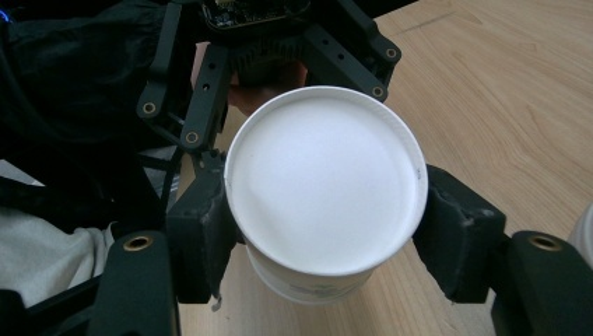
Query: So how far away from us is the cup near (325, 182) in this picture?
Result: 8.4cm
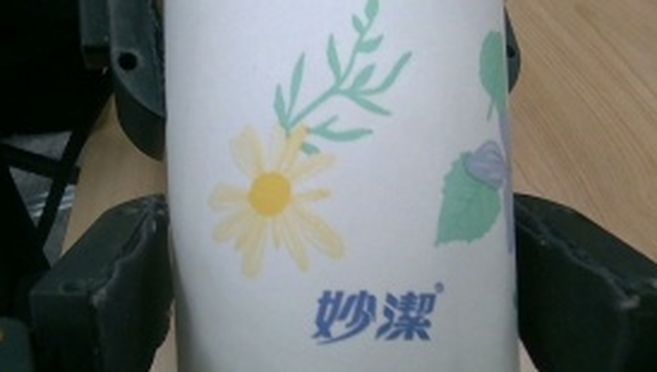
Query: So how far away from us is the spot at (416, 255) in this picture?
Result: 7.4cm
